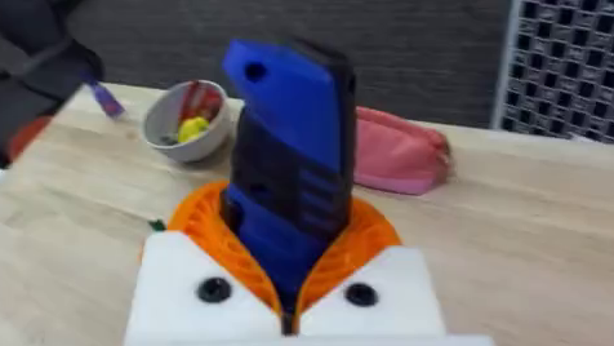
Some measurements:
For this image, determine the depth of the surface at <7, 14>. Use meters.
=> 1.614 metres
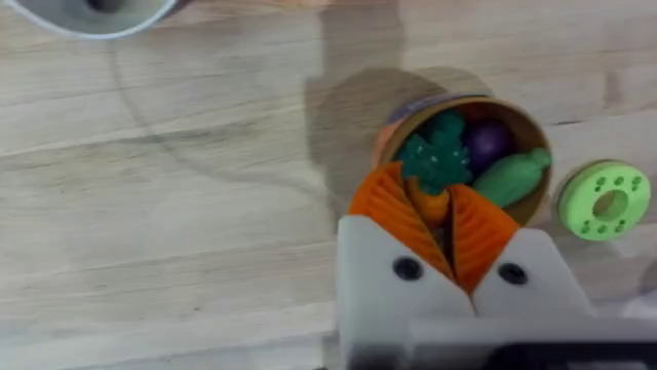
For this image, determine the depth of the surface at <249, 242>. Use meters.
=> 0.405 metres
